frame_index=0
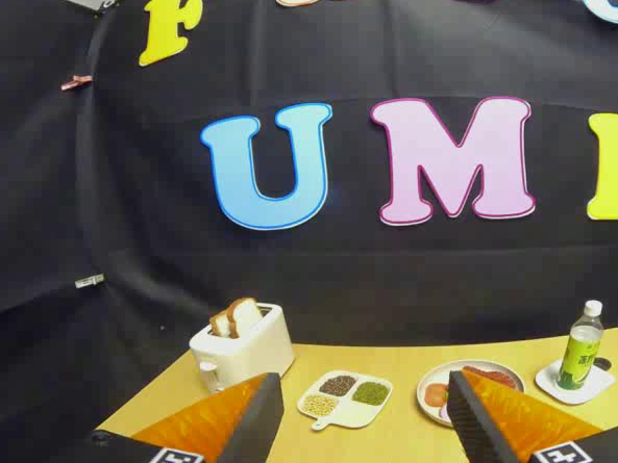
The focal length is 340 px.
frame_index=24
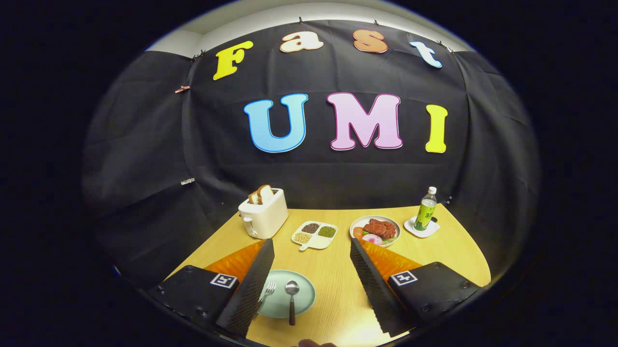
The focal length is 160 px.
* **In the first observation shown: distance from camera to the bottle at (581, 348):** 40.2 cm
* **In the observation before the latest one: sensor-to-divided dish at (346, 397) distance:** 58.9 cm
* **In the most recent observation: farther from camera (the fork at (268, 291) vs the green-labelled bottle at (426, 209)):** The green-labelled bottle
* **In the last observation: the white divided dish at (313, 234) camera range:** 59.6 cm
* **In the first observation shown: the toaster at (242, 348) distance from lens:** 60.0 cm
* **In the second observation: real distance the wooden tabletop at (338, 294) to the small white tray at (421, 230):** 43.4 cm
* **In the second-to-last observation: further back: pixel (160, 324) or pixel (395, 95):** Pixel (160, 324)
